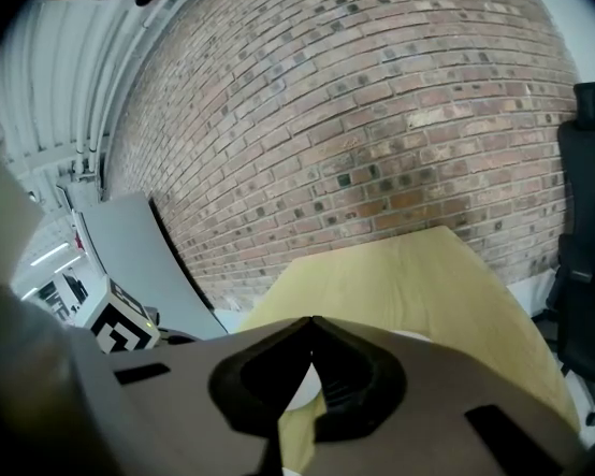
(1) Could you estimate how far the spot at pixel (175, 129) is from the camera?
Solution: 710 mm or so.
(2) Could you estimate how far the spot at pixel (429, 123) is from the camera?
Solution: 336 mm or so.
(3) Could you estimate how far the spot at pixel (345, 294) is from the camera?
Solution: 367 mm or so.
